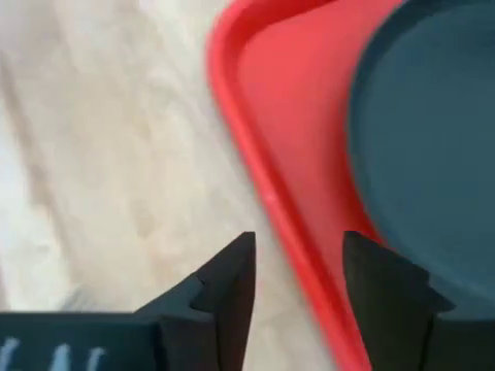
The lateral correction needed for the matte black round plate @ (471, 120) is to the right.
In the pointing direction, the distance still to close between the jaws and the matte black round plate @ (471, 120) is 14.7 cm.
